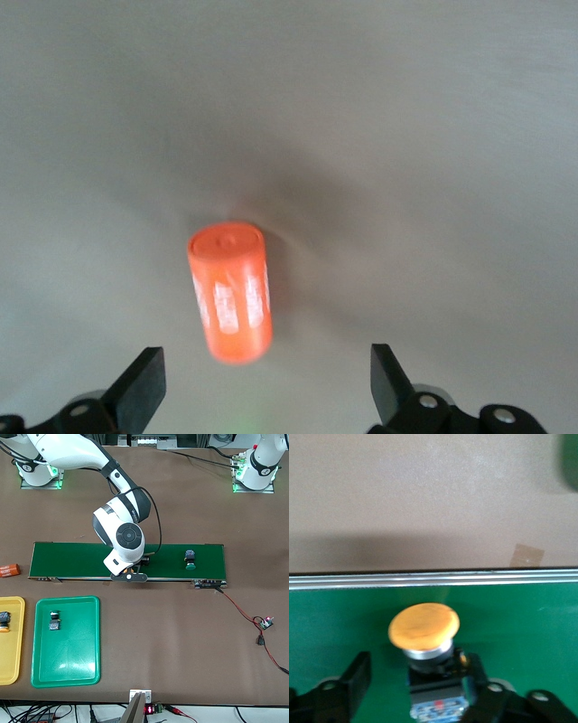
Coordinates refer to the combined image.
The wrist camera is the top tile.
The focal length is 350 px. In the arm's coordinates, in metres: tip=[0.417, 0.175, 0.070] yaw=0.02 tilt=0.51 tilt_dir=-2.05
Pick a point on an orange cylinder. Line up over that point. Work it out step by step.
Orange cylinder: at (230, 290)
Where the gripper would land: (305, 258)
Gap right in the picture ≈ -0.037 m
Gap up in the picture ≈ -0.002 m
Picture right, in the arm's axes = (cos(yaw), sin(yaw)) = (cos(0.02), sin(0.02)) = (1.000, 0.020)
Picture up, in the arm's axes = (-sin(yaw), cos(yaw)) = (-0.020, 1.000)
Move = gap right · picture right + gap up · picture up = -0.037 · (1.000, 0.020) + (-0.002) · (-0.020, 1.000) = (-0.037, -0.003) m
New position = tip + move = (0.417, 0.175) + (-0.037, -0.003) = (0.380, 0.172) m
Distance to move = √((-0.037)² + (-0.003)²) = 0.037 m
Already lined up (within 0.02 m)? 0.037 ≥ 0.02, so no
